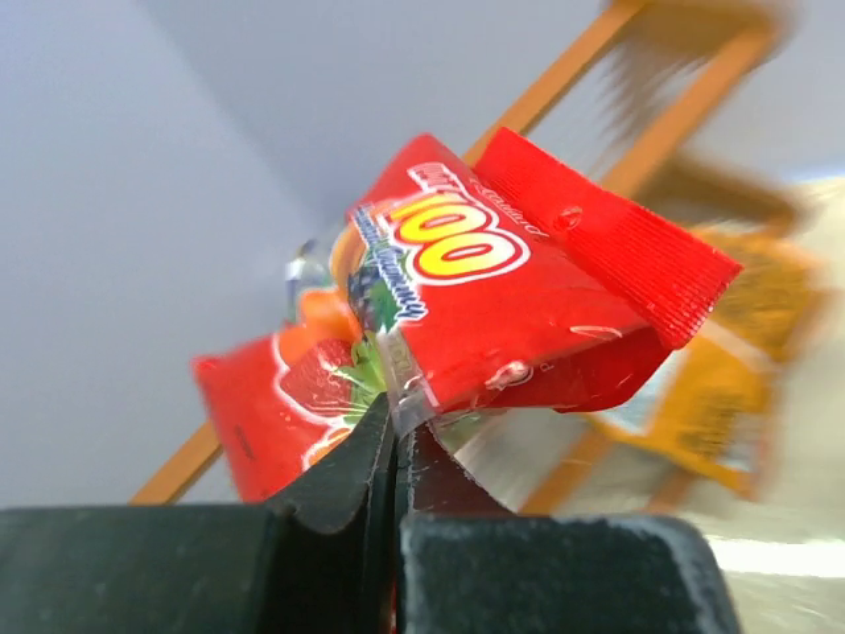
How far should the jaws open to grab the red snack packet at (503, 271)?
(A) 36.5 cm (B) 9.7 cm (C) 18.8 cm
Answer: (B)
